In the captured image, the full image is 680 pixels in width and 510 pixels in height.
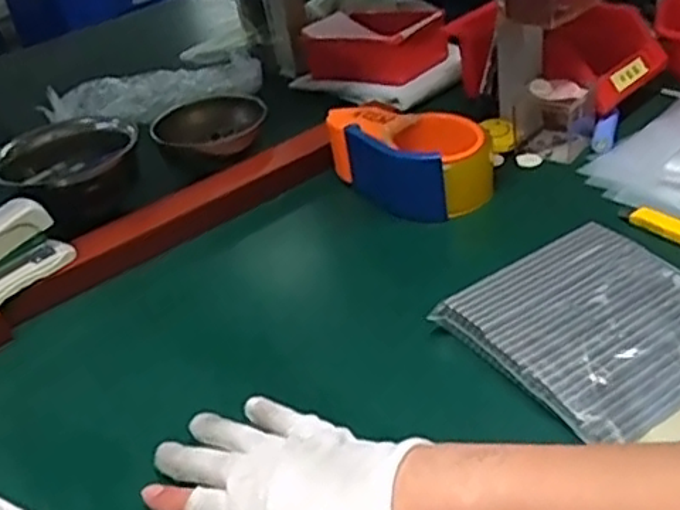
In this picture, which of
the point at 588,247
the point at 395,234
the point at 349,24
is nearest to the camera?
the point at 588,247

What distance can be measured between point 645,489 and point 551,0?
0.43 meters

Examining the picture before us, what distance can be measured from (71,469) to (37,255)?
0.659 ft

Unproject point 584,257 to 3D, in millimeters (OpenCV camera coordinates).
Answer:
(166, 1, 529)

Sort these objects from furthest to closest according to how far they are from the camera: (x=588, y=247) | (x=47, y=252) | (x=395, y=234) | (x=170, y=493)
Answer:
(x=395, y=234) > (x=47, y=252) > (x=588, y=247) > (x=170, y=493)

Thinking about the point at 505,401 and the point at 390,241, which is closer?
the point at 505,401

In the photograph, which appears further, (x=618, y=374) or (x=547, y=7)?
(x=547, y=7)

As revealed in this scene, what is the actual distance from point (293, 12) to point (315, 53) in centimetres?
5.6

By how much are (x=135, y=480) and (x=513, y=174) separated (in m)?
0.41

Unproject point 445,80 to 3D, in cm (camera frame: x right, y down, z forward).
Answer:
(10.8, -18.0, 80.6)

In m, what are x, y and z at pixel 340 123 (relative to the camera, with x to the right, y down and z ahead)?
(0.001, -0.114, 0.688)

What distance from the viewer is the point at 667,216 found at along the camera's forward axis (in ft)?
1.90

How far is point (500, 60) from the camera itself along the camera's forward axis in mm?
716

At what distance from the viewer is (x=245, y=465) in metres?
0.42

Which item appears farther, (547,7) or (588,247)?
(547,7)

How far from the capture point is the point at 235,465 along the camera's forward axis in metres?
0.43

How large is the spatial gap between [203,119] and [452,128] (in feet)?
0.83

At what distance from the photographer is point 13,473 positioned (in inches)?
18.90

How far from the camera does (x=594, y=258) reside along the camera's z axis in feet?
1.73

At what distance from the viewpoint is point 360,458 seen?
15.61 inches

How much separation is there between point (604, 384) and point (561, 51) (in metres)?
0.37

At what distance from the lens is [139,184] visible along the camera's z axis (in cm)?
73.4

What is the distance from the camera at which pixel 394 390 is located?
0.51 m
